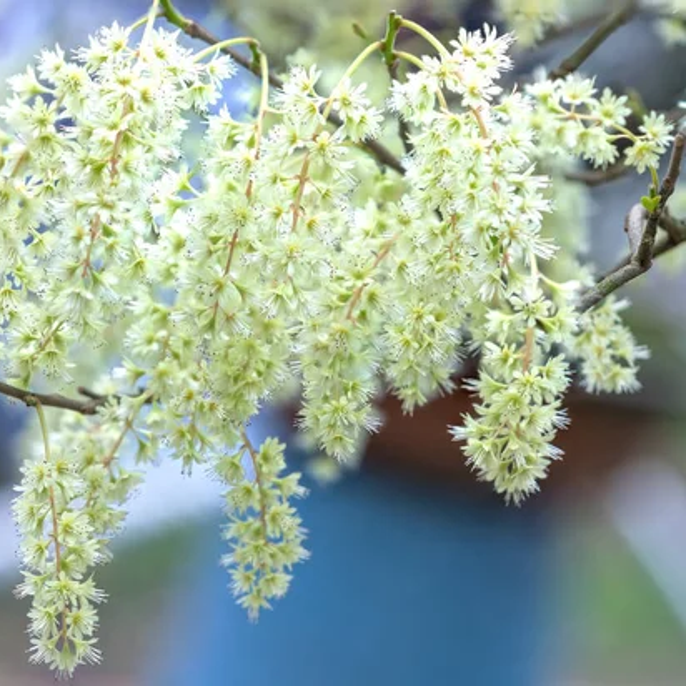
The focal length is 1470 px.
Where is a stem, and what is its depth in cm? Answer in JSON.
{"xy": [258, 485], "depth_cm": 36.8}
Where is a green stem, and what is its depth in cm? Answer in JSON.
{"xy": [350, 72], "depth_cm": 34.0}
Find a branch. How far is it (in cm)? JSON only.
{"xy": [15, 390], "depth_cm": 35.3}
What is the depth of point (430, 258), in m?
0.334
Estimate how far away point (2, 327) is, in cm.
35.2
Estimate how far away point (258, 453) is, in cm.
36.9
